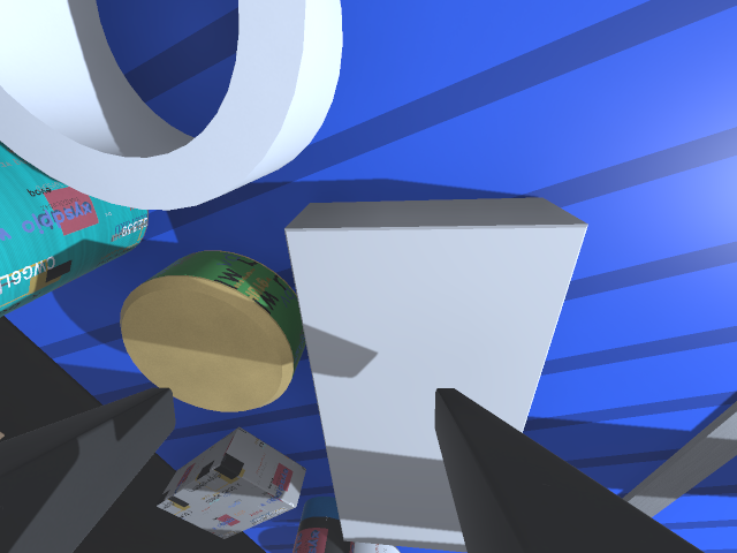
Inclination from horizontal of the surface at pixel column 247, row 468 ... 90 deg
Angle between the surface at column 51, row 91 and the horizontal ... 90 deg
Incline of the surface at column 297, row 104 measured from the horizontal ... 90 deg
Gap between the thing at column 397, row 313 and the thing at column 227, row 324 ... 1 centimeter
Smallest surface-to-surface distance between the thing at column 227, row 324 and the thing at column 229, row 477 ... 6 centimeters
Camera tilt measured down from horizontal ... 61 deg
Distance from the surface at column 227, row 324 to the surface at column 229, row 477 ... 15 centimeters
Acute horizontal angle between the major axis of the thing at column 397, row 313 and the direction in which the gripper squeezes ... 88 deg
